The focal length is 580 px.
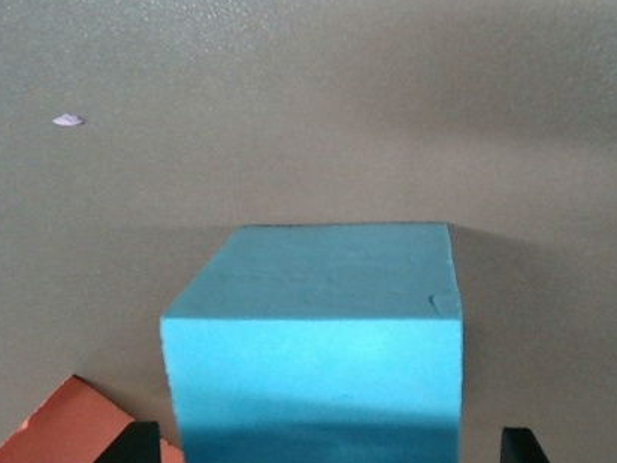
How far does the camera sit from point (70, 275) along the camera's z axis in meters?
0.19

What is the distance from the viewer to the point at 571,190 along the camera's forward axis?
154 mm

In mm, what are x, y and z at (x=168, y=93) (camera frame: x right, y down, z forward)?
(-39, -39, 167)

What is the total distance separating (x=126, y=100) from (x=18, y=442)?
0.10 meters

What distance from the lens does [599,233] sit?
157 mm

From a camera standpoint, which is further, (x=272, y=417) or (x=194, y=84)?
(x=194, y=84)

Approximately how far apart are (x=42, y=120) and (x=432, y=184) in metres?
0.11

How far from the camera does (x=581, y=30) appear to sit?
0.462 ft

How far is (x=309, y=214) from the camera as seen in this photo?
17.1 cm

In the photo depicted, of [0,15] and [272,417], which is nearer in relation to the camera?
[272,417]

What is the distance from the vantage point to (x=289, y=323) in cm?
11.7

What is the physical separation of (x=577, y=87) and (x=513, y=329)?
0.07 meters

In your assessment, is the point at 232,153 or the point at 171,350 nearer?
the point at 171,350

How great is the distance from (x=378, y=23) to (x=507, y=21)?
3.3cm

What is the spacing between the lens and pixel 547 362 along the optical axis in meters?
0.17

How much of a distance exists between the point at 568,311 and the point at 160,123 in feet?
0.43

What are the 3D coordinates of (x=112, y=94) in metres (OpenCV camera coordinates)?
(-0.055, -0.039, 0.170)

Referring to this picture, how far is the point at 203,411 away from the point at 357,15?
0.10 metres

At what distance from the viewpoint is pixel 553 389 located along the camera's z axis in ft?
0.57

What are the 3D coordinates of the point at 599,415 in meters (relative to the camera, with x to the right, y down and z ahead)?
(0.093, 0.059, 0.175)

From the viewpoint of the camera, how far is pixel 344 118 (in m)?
0.16
